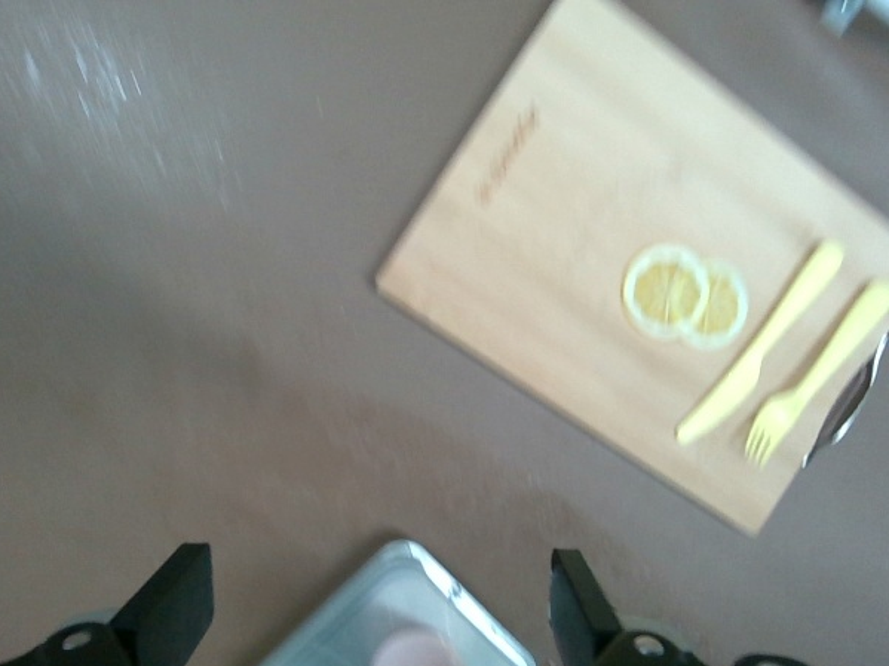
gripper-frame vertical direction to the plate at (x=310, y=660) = down
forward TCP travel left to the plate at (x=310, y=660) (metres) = 0.19
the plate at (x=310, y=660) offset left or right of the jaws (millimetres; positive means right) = -59
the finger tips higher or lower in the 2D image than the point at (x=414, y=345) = lower
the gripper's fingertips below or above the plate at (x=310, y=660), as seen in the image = above
